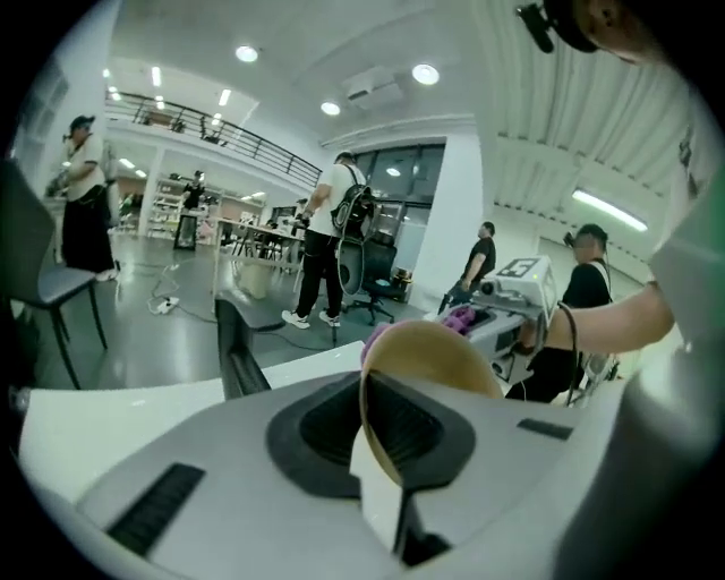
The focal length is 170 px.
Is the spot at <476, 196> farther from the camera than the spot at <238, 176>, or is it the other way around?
The spot at <238, 176>.

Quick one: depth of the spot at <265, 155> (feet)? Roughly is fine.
11 feet.

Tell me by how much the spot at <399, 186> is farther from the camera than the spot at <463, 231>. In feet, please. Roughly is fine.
4 feet.

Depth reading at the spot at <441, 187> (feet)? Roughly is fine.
10 feet.

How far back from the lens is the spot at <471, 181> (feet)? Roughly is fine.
9 feet.

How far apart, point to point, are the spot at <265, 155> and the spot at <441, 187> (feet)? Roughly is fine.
15 feet.

